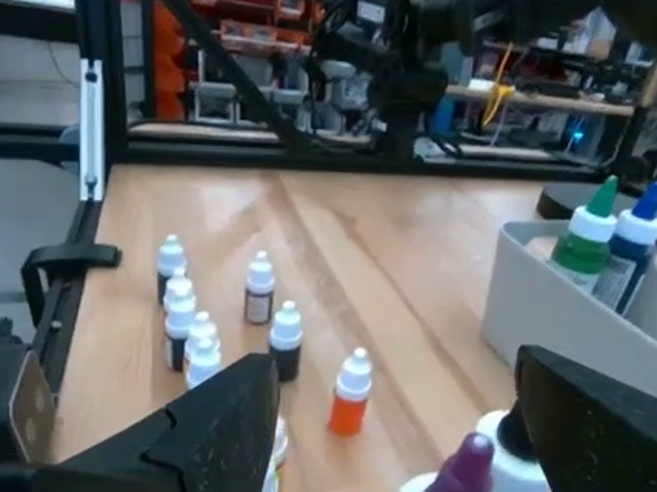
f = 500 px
**Up-down offset from the TCP line to the orange-bodied bottle, per the wrist camera? In millimetres, please.**
down: 86

**Does the end effector have to travel left to line up with the orange-bodied bottle?**
Yes.

**Along the approach direction, how far is the orange-bodied bottle past the fingertips? In millimetres, please. Number only.**
118

